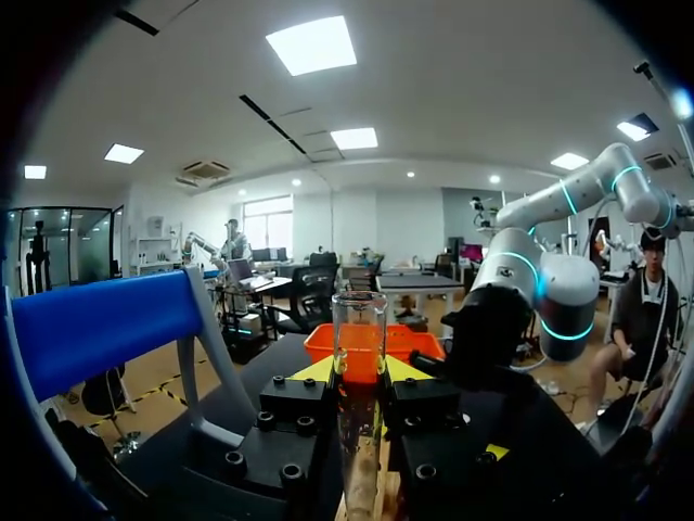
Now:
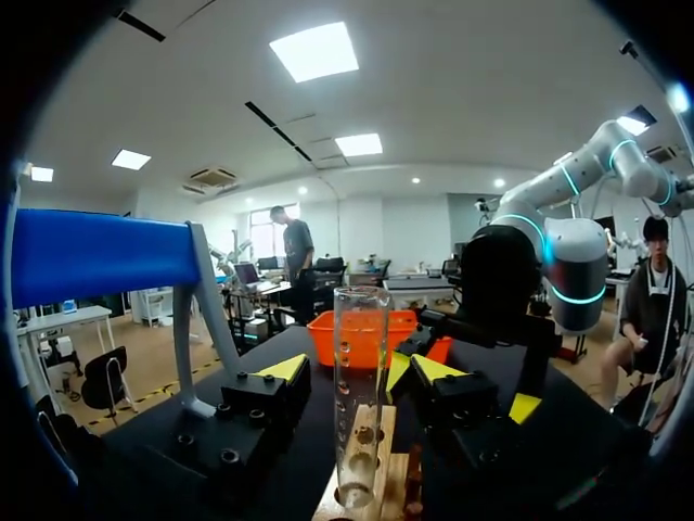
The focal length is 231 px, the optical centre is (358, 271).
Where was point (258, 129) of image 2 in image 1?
[252, 122]
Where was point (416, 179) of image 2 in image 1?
[411, 173]
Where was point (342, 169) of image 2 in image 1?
[336, 162]
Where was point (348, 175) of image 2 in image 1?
[343, 168]
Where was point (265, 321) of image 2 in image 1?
[258, 316]
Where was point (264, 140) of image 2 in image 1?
[257, 133]
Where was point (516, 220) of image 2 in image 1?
[511, 260]
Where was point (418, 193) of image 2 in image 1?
[412, 187]
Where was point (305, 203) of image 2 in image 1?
[298, 195]
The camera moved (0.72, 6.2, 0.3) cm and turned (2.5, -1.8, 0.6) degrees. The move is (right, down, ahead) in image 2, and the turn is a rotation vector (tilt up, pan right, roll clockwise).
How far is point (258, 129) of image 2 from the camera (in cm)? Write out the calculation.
In image 1: (252, 122)
Lens distortion: too large to triangulate
Depth ≈ 221.7 cm
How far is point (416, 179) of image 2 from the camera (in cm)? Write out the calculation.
In image 1: (411, 173)
Lens distortion: too large to triangulate
Depth ≈ 414.5 cm
